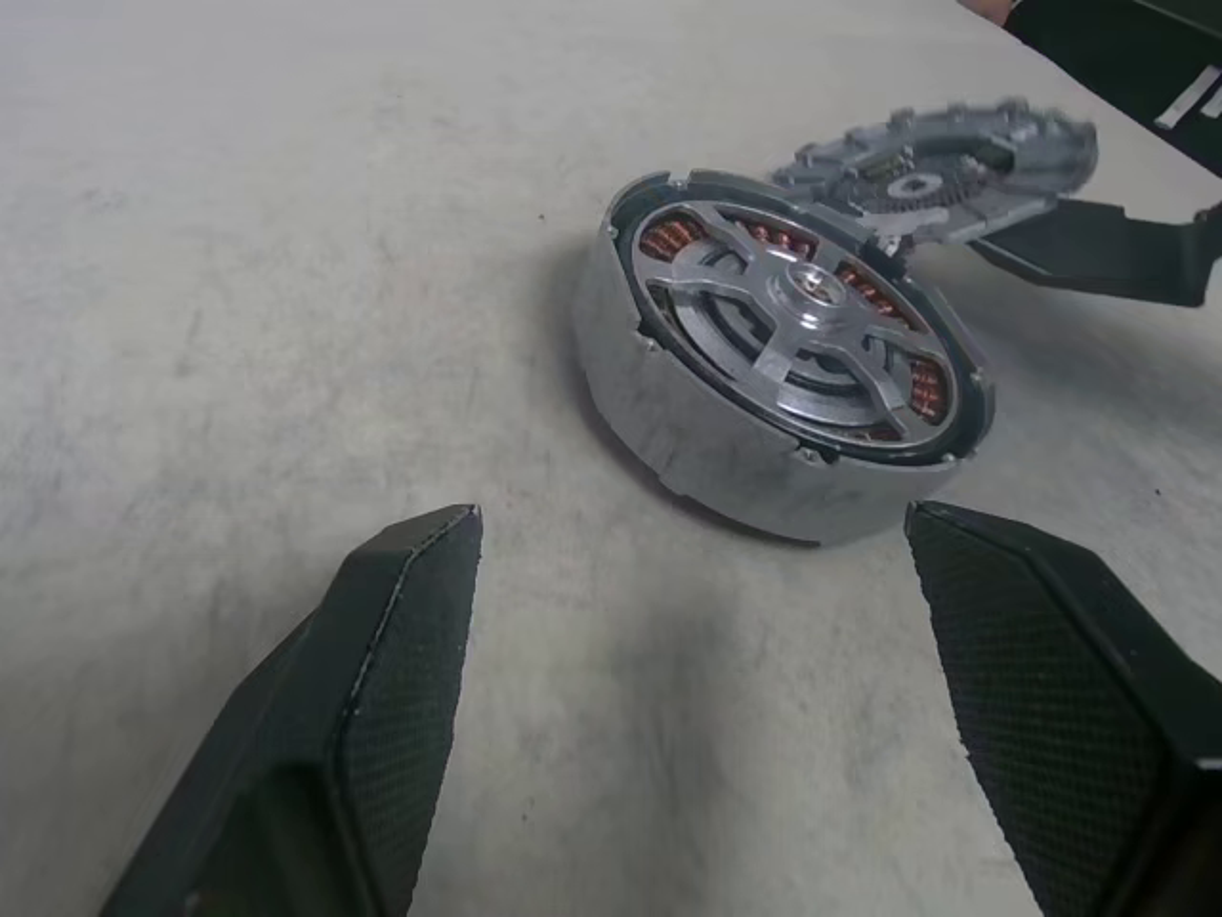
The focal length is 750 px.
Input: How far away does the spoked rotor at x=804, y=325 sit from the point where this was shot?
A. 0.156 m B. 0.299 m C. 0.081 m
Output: A
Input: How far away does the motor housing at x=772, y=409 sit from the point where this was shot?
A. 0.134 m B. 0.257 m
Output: A
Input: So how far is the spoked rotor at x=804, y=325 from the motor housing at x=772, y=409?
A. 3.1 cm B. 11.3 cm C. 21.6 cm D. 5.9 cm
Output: A
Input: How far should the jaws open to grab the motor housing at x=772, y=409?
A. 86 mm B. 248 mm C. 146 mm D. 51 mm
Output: A
